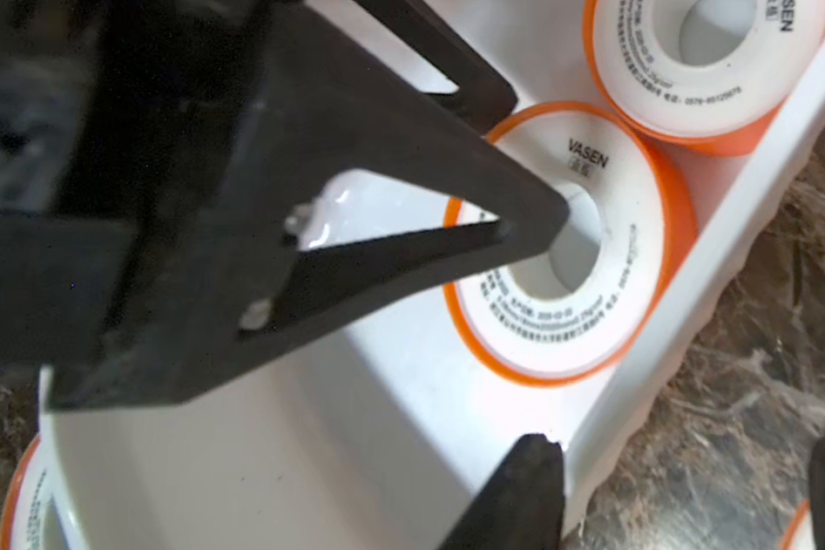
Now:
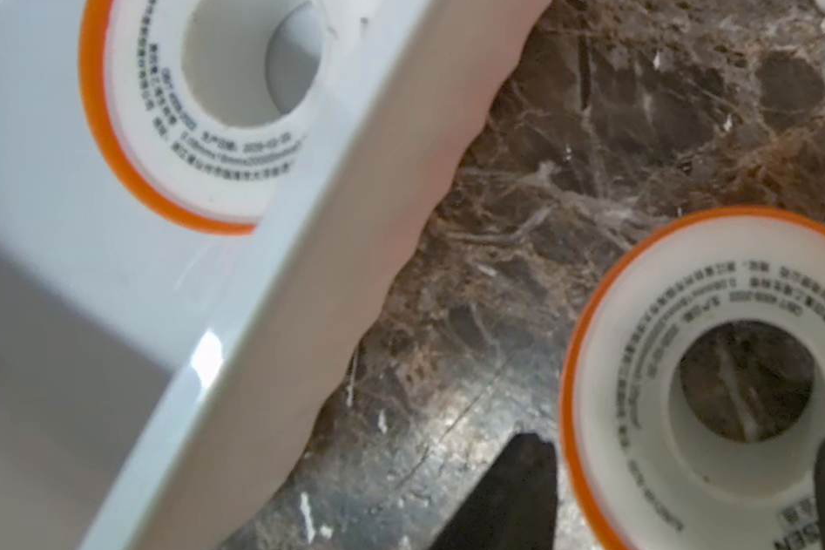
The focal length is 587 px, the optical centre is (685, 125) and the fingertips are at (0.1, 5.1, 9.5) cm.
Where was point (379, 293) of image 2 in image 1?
[621, 448]
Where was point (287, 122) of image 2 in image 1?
[571, 300]
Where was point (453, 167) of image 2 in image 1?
[686, 347]
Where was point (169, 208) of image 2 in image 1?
[482, 353]
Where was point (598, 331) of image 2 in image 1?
[805, 537]
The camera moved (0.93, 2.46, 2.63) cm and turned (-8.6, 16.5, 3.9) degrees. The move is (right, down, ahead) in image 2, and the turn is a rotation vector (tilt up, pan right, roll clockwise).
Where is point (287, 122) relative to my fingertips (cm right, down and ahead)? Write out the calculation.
In image 1: (571, 300)
Lens distortion: small, but non-square pixels can throw off triangulation
Depth: about 12.0 cm
Right of the camera = (x - centre x) * depth / focal length = (287 - 685) * 12.0 / 587 = -8.1 cm
Down from the camera = (y - centre y) * depth / focal length = (122 - 125) * 12.0 / 587 = -0.1 cm
Offset = (right, down, depth) - fingertips = (-8.1, -0.1, 12.0) - (0.1, 5.1, 9.5) = (-8.2, -5.2, 2.5) cm
Between the fingers? no
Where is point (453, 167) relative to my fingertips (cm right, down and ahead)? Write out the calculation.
In image 1: (686, 347)
Lens distortion: small, but non-square pixels can throw off triangulation
Depth: about 13.5 cm
Right of the camera = (x - centre x) * depth / focal length = (453 - 685) * 13.5 / 587 = -5.3 cm
Down from the camera = (y - centre y) * depth / focal length = (167 - 125) * 13.5 / 587 = 1.0 cm
Offset = (right, down, depth) - fingertips = (-5.3, 1.0, 13.5) - (0.1, 5.1, 9.5) = (-5.4, -4.1, 4.0) cm
Between the fingers? no
